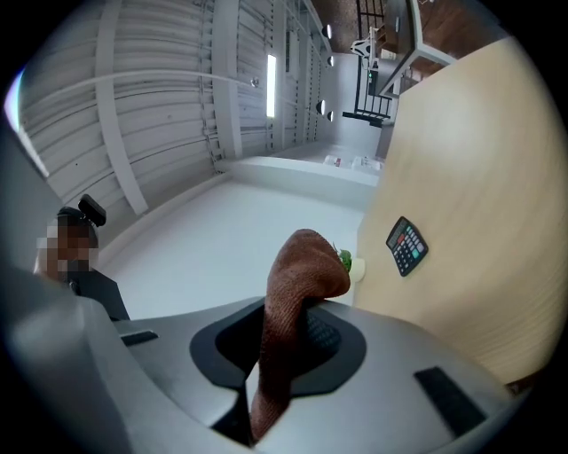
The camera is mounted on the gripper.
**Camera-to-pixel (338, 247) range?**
35.9 in

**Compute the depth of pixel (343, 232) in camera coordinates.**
40.9 in

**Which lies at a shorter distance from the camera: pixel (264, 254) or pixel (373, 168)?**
pixel (264, 254)

